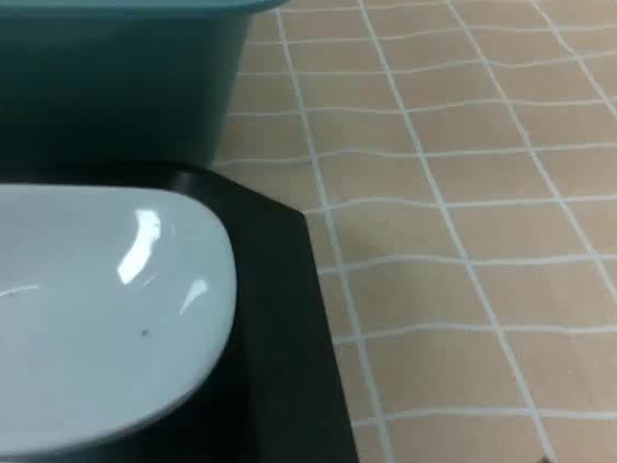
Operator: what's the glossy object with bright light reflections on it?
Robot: It's a white dish with a rounded corner.
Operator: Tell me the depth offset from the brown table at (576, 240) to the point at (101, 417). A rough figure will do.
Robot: -129 millimetres
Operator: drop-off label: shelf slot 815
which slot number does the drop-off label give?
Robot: slot 815
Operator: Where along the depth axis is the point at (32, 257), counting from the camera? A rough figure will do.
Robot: 356 millimetres
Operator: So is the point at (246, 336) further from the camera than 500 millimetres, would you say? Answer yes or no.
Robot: no
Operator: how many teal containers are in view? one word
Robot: One
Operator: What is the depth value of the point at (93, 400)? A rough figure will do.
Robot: 312 millimetres
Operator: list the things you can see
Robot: white dish, black tray or stand, teal bin, checked tan cloth
